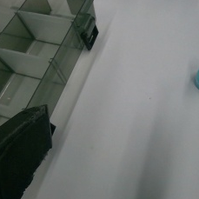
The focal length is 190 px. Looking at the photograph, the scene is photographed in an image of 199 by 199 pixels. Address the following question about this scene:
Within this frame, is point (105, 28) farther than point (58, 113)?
Yes

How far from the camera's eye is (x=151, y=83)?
0.635 feet

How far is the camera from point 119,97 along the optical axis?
0.19 metres

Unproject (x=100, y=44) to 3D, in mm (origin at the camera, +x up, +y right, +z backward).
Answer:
(65, 2, -226)

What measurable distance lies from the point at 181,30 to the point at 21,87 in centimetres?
19.4

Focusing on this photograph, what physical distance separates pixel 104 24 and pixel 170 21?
3.27 inches

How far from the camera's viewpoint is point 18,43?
0.22 m

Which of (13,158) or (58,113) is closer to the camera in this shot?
(13,158)

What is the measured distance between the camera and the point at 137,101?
18.8 cm

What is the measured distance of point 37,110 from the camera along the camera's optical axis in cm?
8.2

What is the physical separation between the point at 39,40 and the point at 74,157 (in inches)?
5.74

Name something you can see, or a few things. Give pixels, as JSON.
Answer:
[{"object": "smoky clear compartment box", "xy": [7, 60]}]

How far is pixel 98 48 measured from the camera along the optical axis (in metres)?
0.22

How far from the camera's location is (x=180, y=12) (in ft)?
0.75

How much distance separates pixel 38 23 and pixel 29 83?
6.4 centimetres

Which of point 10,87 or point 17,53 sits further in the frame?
point 10,87

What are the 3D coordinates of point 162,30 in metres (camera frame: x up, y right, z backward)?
(0.084, 0.076, -0.221)

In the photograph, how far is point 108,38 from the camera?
228mm
